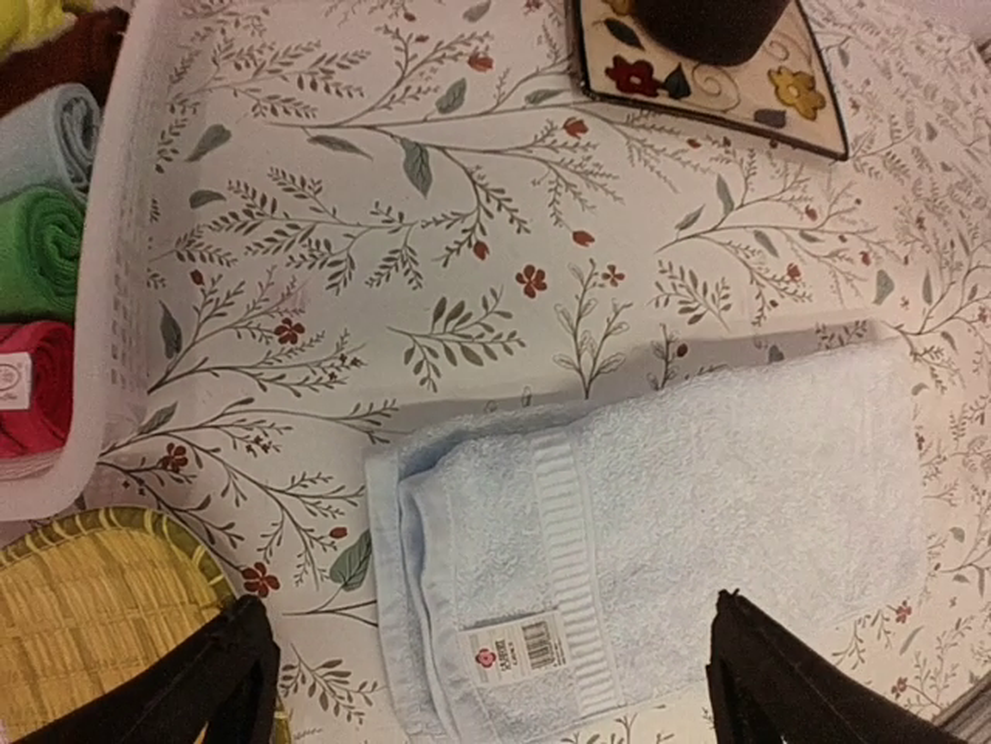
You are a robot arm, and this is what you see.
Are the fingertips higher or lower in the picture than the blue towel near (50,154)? lower
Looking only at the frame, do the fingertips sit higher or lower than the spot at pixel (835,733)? higher
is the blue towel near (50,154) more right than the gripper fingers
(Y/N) N
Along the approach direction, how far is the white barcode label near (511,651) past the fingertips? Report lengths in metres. 0.082
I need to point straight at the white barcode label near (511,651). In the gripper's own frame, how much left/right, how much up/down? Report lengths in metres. 0.009 to the right, 0.132 down
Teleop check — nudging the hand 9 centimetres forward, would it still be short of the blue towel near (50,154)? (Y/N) Y
